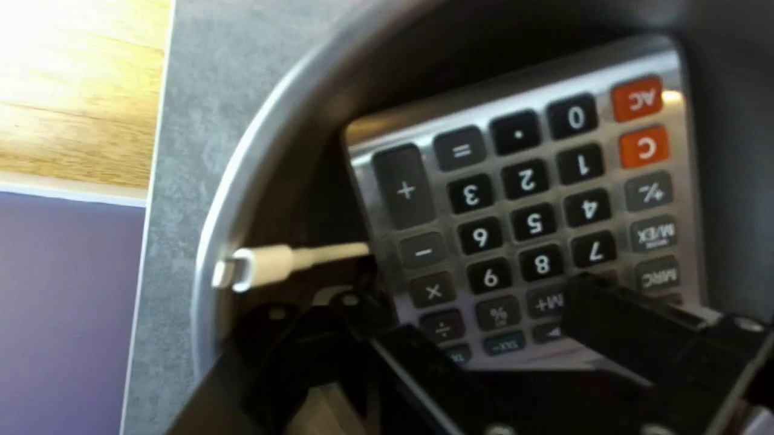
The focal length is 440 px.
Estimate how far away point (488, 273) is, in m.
0.138
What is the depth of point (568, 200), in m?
0.132
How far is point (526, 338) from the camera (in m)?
0.144
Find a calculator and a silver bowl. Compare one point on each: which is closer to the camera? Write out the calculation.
Calculator: pixel (514, 202), depth ≈ 13.2 cm
Silver bowl: pixel (242, 164), depth ≈ 10.2 cm
Depths: 10.2 < 13.2
Closer: silver bowl
